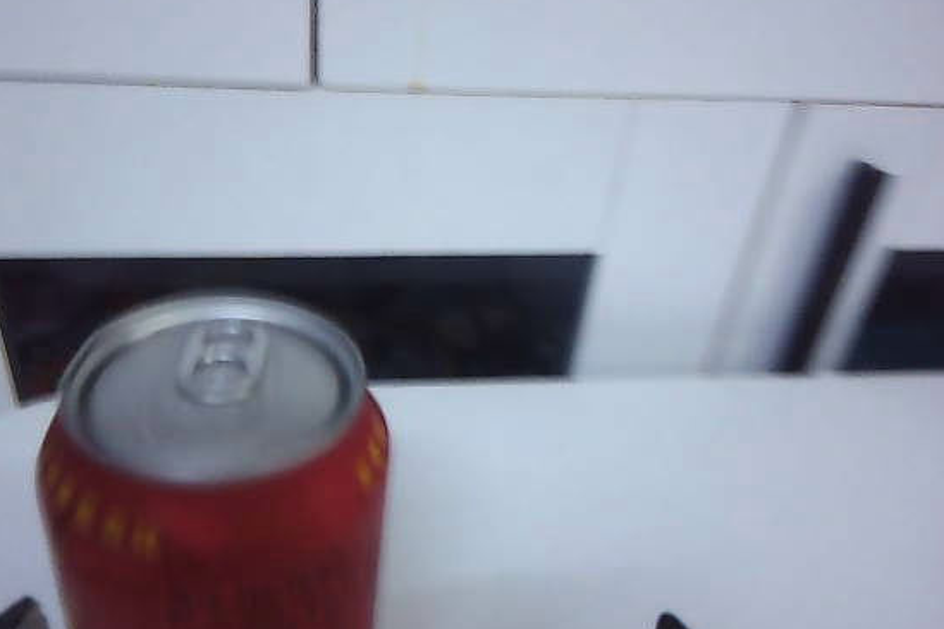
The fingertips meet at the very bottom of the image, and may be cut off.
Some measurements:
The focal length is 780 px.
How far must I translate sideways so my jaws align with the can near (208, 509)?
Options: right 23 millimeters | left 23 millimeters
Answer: left 23 millimeters
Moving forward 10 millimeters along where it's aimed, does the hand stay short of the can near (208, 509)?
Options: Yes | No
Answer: Yes
